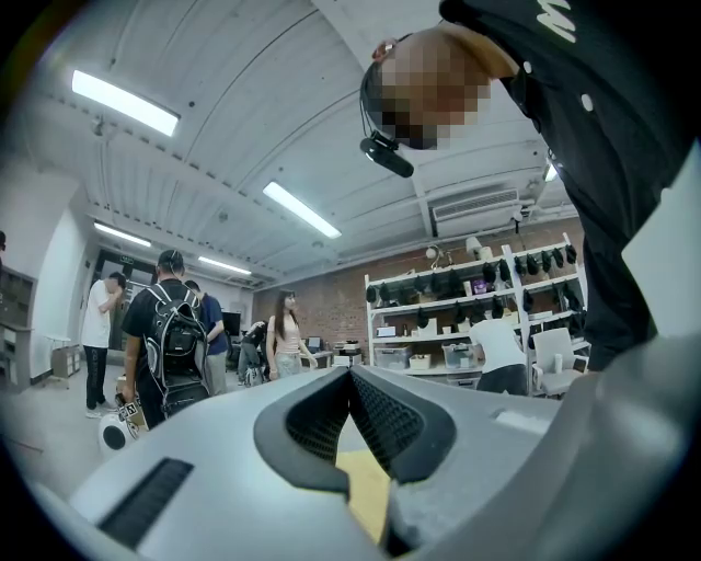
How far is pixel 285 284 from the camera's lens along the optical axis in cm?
473.0

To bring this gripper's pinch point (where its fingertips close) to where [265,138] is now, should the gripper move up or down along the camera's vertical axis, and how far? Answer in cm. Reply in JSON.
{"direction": "up", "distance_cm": 152.3}

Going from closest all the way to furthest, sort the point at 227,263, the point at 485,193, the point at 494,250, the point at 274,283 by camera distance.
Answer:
the point at 485,193 < the point at 494,250 < the point at 227,263 < the point at 274,283

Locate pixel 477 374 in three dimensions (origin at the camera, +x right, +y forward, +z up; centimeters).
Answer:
(157.7, 160.9, -113.4)

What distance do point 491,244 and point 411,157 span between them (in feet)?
6.934

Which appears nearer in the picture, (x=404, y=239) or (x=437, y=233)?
(x=437, y=233)

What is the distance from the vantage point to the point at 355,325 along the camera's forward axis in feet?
10.887

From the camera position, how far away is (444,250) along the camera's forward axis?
2731 mm

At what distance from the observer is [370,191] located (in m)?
2.097

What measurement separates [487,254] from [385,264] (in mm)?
1840

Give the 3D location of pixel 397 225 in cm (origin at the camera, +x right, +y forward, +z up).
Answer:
(84.4, 282.7, 104.3)

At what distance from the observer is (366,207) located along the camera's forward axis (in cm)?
241.1

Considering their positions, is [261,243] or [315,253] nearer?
[261,243]

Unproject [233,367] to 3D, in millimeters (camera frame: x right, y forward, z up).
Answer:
(-3466, 4044, -2528)

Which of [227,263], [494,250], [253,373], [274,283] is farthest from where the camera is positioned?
[274,283]

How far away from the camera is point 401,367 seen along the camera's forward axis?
2.092m

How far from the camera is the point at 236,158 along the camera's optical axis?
4.544 ft

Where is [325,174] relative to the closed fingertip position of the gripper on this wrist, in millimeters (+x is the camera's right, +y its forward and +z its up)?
(-303, 1695, 1379)

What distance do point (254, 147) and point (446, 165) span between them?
221.7 centimetres

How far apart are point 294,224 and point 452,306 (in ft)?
9.133

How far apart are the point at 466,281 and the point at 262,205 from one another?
3325 mm

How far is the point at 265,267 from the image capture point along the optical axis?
14.438 ft

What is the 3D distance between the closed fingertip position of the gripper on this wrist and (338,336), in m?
3.522

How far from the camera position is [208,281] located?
162.49 inches

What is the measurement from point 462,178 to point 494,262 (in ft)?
3.943

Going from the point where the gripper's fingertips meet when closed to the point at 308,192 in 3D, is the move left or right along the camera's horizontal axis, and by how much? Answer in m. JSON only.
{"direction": "left", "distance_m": 0.573}

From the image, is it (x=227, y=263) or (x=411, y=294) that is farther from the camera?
(x=227, y=263)
